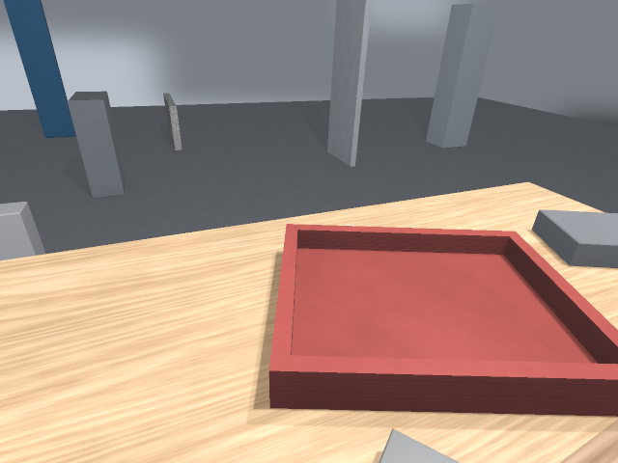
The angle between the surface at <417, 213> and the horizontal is 0 degrees.
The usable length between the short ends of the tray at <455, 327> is 13.1 centimetres.
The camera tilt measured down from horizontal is 28 degrees.
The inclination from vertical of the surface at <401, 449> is 90 degrees.
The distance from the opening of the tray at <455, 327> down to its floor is 1.3 centimetres.
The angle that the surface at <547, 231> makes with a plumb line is 0 degrees.
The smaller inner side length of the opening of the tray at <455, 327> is 9.9 centimetres.
